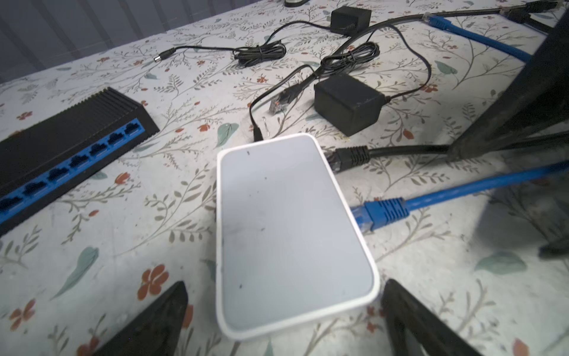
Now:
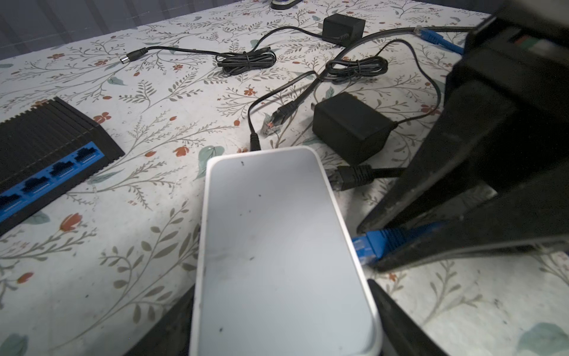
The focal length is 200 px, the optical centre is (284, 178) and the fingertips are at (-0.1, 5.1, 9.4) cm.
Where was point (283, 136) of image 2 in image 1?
[289, 114]
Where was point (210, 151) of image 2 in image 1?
[227, 127]
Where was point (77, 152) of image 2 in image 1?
[126, 126]
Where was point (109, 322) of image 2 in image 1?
[152, 241]
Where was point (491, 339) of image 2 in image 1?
[452, 262]
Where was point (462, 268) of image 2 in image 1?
[436, 211]
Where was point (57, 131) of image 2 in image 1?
[111, 111]
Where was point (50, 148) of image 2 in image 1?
[107, 122]
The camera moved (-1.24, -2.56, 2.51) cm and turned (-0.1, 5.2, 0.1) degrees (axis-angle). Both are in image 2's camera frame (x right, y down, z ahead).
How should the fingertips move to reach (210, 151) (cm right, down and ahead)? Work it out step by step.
In image 1: (227, 127)
Lens distortion: small, but non-square pixels can throw off triangulation
Estimated depth ~ 16.1 cm
Right of the camera ~ -6.0 cm
Down from the camera ~ -2.0 cm
Offset = (right, down, depth) - fingertips = (-6.0, -2.0, 16.1) - (-0.1, 5.1, 9.4) = (-5.9, -7.1, 6.7) cm
Between the fingers? no
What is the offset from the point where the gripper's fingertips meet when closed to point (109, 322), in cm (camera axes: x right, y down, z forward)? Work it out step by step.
In image 1: (152, 241)
Lens distortion: small
With the camera's turn undone = (152, 241) rotated by (0.1, -5.2, -0.1) degrees = (124, 245)
Disparity in y = 245 - 322 = -77 px
Pixels from centre = 245 - 178 = 67 px
Depth = (focal length * move down - pixels from centre * move ahead) / disparity = (200 * (-2.56) - 67 * 2.51) / (-77) = (-512 - 168.17) / (-77) = -680.17 / (-77) = 8.8 cm
Right of the camera ~ -7.8 cm
Down from the camera ~ 6.0 cm
Offset = (right, down, depth) - fingertips = (-7.8, 6.0, 8.8) - (-0.1, 5.1, 9.4) = (-7.7, 0.9, -0.6) cm
Between the fingers? no
